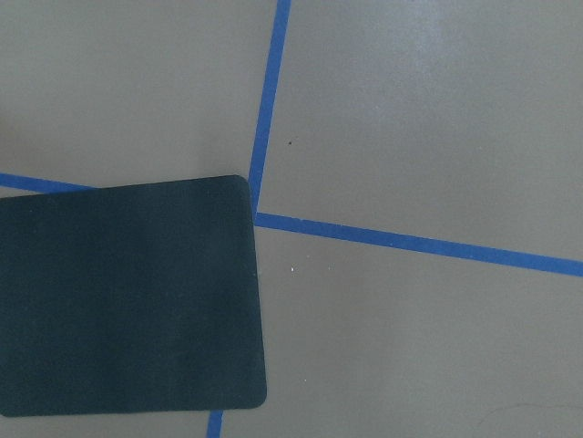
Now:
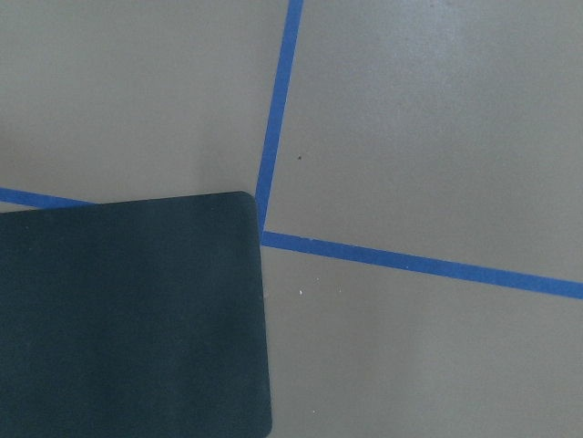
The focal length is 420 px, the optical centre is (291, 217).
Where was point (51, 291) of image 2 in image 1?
[56, 272]
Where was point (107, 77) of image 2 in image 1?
[107, 68]
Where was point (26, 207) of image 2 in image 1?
[30, 192]
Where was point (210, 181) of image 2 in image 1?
[206, 165]
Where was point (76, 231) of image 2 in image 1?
[79, 214]
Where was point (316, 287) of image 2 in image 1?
[306, 264]
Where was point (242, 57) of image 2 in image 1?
[235, 49]
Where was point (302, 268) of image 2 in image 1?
[293, 247]
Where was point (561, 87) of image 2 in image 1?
[533, 75]
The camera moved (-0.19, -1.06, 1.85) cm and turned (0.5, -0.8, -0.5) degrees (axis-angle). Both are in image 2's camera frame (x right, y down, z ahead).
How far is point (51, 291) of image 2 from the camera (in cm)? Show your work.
In image 1: (56, 272)
Lens distortion: small
Without the rotation = (56, 272) rotated by (-0.5, 0.8, 0.5) degrees = (63, 273)
Disparity in y = 273 - 291 = -18 px
Pixels from centre = 273 - 217 = 56 px
Depth = (focal length × move down - pixels from centre × move ahead) / disparity = (420 × (-1.06) - 56 × 1.85) / (-18) = (-445.2 - 103.6) / (-18) = -548.8 / (-18) = 30.5 cm
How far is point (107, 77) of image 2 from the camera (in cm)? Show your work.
In image 1: (107, 68)
Lens distortion: small
Without the rotation = (107, 68) rotated by (-0.5, 0.8, 0.5) degrees = (116, 71)
Disparity in x = 116 - 107 = 9 px, too small to triangulate
Depth ≈ 30.0 cm
